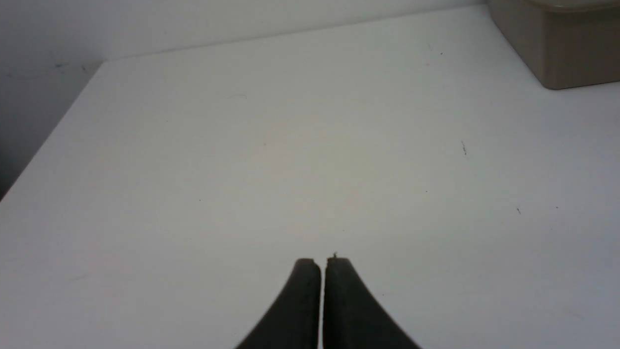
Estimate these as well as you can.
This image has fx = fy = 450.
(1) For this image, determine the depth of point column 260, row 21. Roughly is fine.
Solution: ~55 centimetres
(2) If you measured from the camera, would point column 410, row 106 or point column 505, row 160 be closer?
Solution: Point column 505, row 160
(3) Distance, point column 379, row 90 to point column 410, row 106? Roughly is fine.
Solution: ~4 centimetres
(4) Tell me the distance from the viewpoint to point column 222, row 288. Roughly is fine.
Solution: ~29 centimetres
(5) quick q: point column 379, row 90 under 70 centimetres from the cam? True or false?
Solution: True
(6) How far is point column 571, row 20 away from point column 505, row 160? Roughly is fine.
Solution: ~11 centimetres
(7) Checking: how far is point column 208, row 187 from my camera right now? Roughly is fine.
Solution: ~37 centimetres
